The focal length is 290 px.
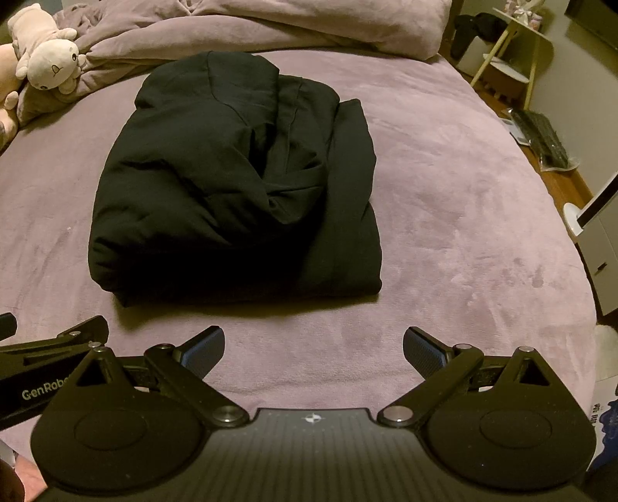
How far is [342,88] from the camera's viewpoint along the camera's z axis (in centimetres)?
45.7

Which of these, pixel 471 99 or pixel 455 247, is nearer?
pixel 455 247

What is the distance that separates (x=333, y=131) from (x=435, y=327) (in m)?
0.22

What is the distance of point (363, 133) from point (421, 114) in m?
0.23

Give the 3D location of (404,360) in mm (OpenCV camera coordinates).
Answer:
(80, 84, 231)

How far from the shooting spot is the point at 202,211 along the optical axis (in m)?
0.18

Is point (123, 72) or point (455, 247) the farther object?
point (123, 72)

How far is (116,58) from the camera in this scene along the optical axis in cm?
46.7

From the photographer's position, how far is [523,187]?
0.36 meters

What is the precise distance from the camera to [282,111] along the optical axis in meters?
0.28

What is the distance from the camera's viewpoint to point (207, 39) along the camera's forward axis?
19.63 inches

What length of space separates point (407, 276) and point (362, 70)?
0.49 metres

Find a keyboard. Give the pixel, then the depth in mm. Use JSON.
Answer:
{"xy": [541, 139], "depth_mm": 1231}

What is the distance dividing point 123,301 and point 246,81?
26.2 centimetres

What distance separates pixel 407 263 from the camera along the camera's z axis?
0.914 ft

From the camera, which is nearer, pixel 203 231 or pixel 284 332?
pixel 203 231

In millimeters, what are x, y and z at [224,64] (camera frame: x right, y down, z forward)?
(-105, -235, 267)

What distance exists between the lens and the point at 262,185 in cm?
17.8

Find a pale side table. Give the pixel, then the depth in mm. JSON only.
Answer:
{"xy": [516, 69], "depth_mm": 1343}
